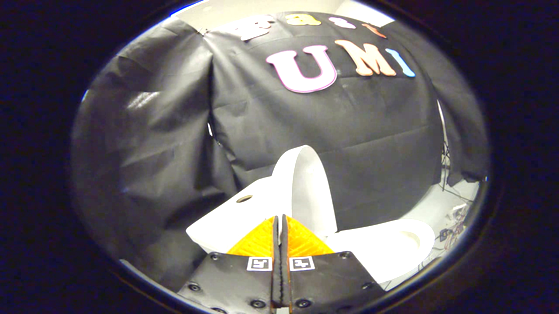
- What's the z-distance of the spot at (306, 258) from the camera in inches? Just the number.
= 2.6
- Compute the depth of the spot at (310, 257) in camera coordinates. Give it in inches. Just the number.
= 2.6
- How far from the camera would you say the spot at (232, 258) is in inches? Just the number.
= 2.5
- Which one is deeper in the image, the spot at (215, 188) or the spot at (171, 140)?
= spot at (215, 188)
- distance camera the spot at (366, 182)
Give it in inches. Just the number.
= 24.3
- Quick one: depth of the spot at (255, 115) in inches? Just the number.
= 24.2
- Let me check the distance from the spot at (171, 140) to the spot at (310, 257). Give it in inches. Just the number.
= 17.2
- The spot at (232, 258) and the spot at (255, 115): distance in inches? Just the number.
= 25.2
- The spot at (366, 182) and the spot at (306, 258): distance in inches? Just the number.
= 26.8
